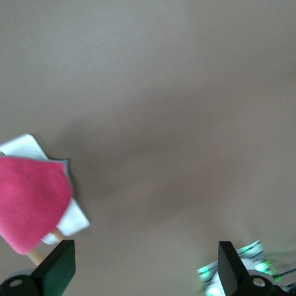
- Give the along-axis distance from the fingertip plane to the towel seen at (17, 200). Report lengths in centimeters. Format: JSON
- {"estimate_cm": 24}
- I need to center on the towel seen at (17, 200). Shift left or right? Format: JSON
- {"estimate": "left"}
